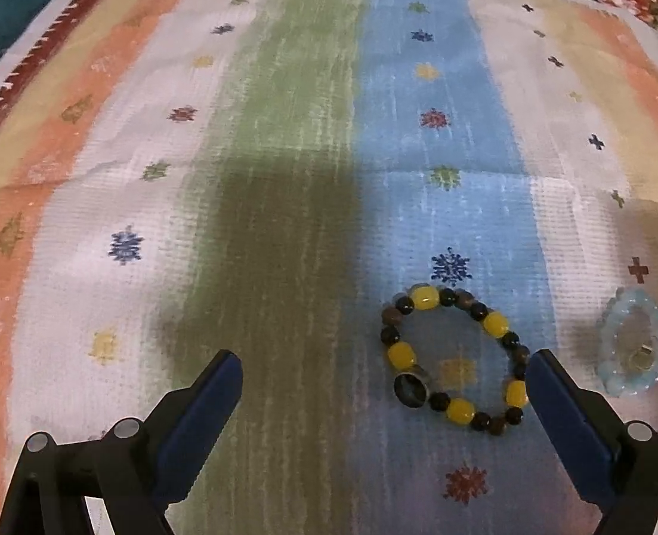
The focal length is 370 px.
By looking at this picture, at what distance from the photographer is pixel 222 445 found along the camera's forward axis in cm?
15.3

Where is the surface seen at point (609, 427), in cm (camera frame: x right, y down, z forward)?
(6.4, 3.9, 6.2)

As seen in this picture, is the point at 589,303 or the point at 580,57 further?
the point at 580,57

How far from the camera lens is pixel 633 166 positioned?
21.8 centimetres

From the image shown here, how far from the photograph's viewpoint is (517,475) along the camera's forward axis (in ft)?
0.472

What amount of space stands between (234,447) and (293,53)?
28.4 centimetres

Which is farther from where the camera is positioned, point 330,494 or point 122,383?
point 122,383

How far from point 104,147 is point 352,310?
22.1 centimetres

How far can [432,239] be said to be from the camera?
19.8 centimetres

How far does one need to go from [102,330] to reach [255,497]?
4.65 inches

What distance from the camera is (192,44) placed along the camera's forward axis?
279 mm

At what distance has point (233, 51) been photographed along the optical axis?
271 mm

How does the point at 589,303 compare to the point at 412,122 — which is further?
the point at 412,122

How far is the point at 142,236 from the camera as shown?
19.8cm

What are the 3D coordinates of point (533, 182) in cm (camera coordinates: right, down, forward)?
(13.4, -5.7, 21.1)

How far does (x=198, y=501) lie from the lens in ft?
0.461

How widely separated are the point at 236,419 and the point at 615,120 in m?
0.378
